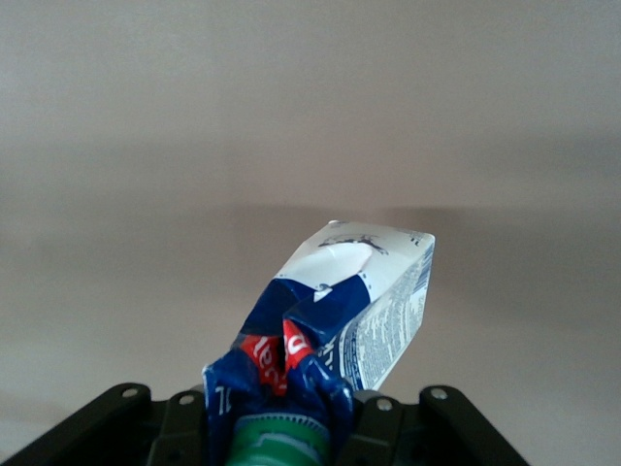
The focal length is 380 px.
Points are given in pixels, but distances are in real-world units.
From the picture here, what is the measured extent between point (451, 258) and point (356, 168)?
12.9 centimetres

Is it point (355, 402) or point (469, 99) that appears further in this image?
point (469, 99)

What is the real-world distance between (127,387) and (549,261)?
0.37 meters

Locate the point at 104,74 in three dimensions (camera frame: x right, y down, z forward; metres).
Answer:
(-0.202, -0.155, 0.361)

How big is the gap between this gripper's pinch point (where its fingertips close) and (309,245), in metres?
0.07

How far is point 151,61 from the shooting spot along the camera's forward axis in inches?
13.68

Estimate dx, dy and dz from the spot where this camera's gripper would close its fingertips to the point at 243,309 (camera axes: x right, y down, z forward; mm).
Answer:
(-71, 28, 278)

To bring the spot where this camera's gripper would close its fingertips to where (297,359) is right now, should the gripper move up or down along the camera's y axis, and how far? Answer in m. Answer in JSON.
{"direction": "up", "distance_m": 0.022}

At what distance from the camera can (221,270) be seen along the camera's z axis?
1.395ft

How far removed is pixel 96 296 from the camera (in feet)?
1.58

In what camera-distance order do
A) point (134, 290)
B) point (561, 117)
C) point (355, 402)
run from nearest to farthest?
point (355, 402)
point (561, 117)
point (134, 290)

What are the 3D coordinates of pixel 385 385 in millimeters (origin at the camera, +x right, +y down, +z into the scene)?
(87, 180, 445)

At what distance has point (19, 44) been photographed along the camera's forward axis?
366 millimetres

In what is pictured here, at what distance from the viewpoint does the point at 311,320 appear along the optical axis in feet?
0.41

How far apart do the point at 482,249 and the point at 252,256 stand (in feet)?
0.77

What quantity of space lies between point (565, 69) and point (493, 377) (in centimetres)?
31.1

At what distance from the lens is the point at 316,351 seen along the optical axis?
11.7 cm

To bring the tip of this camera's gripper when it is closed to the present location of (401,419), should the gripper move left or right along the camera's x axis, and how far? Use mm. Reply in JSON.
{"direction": "right", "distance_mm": 36}

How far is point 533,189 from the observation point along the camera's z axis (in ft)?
1.07

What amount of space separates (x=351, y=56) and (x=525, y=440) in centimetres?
46.5

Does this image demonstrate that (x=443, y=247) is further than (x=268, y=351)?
Yes

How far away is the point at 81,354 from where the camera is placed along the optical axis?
1.742 feet

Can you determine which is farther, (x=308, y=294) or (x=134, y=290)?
(x=134, y=290)

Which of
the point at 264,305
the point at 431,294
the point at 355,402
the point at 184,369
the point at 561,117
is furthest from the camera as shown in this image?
the point at 184,369

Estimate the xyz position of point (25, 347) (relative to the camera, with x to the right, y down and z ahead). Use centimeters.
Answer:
(-42.3, 16.6, 54.8)

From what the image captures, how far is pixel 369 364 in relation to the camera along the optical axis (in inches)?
6.28

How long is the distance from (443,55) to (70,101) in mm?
362
